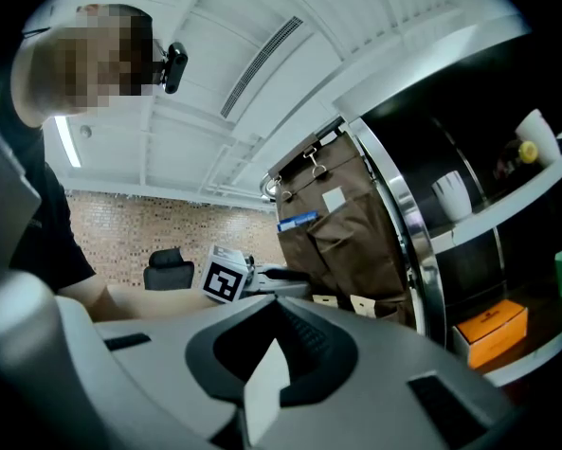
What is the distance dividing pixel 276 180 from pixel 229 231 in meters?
3.18

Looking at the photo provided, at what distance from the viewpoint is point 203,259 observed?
2770 millimetres

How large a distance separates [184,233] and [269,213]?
226.2 cm

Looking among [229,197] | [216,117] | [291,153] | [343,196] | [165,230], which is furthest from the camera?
[229,197]

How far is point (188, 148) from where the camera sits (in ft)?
6.66

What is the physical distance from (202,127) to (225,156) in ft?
2.06

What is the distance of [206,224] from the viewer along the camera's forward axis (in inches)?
118.83

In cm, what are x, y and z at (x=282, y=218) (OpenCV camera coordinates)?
(0.5, -1.8, 39.3)

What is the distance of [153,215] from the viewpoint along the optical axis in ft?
7.87

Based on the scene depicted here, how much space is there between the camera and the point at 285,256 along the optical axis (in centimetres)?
33.7

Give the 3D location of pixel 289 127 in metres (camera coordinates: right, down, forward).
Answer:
(0.141, -1.555, 2.017)

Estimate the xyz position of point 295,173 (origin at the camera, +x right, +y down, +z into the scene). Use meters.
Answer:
(0.036, -0.127, 0.343)

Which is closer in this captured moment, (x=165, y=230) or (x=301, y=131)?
(x=301, y=131)

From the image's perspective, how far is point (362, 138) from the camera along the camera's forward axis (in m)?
0.20

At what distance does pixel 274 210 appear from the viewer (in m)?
3.91

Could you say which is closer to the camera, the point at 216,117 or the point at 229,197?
the point at 216,117

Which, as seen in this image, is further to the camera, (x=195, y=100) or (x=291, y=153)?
(x=195, y=100)

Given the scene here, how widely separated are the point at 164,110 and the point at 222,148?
42.58 inches

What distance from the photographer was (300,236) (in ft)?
0.89

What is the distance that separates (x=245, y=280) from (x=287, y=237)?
0.425 ft

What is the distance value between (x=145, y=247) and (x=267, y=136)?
10.066 feet

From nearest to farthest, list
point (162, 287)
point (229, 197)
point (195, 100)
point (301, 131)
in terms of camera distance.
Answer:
point (162, 287) → point (195, 100) → point (301, 131) → point (229, 197)

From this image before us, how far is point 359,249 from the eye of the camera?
0.655 feet
